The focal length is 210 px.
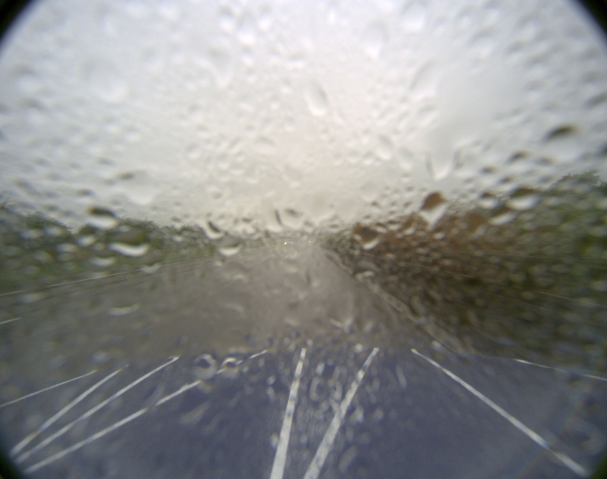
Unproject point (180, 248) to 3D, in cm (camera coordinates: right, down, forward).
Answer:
(-1794, 91, 3073)

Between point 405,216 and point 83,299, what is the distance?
12.1 metres

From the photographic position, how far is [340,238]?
18250 millimetres

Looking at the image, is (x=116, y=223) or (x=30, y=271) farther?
(x=116, y=223)

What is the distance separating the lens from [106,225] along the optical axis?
21577mm

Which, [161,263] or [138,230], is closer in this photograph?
[161,263]

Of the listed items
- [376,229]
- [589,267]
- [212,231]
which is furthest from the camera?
[212,231]

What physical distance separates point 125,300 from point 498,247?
31.3 ft

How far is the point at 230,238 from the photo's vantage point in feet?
171

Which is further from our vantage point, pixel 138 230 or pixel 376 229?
pixel 138 230

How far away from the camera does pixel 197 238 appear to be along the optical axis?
3759cm

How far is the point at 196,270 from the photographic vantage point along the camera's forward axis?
12323 mm

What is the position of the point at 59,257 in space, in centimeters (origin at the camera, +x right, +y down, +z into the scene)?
(-1784, 115, 1553)

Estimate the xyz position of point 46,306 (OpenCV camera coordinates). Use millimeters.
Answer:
(-7311, 1824, 6040)

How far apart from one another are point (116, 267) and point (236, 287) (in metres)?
13.8

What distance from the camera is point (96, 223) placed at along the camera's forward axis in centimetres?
2103

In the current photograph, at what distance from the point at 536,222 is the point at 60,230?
26.8m

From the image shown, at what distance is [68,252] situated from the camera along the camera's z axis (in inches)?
648

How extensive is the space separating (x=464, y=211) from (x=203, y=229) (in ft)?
137

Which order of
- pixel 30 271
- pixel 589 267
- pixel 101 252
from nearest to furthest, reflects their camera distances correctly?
pixel 589 267, pixel 30 271, pixel 101 252

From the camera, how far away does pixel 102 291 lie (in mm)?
7828

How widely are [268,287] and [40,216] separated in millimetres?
21061

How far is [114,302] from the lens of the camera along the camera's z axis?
20.1 feet
